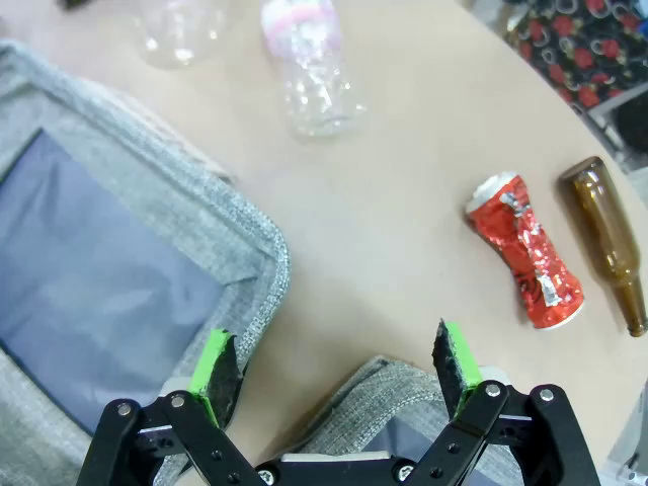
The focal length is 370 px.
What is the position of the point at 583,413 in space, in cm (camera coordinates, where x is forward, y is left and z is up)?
(29.3, -27.2, -17.2)

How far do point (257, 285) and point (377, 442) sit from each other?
5.84 inches

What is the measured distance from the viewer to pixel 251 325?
0.162 meters

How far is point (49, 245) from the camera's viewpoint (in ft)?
0.752

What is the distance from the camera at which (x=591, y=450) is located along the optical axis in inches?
11.53

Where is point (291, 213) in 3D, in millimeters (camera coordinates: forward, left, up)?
(265, 24, 26)

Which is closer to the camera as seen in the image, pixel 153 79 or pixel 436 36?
pixel 153 79

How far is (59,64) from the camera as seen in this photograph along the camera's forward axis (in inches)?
9.66

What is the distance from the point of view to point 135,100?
255mm

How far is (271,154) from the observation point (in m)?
0.267

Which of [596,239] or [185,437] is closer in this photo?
[185,437]

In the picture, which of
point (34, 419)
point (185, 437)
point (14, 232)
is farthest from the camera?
point (14, 232)

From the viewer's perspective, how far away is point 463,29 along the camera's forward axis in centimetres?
30.6

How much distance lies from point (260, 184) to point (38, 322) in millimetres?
208

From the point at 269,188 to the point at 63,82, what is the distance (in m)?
0.163

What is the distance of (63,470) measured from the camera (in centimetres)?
17.6

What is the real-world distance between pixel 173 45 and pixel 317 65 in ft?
0.411

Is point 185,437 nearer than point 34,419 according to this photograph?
Yes

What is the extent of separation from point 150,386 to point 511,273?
0.988 ft

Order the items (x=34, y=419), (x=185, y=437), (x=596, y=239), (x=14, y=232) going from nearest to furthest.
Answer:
(x=185, y=437), (x=34, y=419), (x=14, y=232), (x=596, y=239)

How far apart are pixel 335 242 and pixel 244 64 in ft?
0.534

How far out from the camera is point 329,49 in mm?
281

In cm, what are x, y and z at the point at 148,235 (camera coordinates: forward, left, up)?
(24.3, 12.6, 1.0)
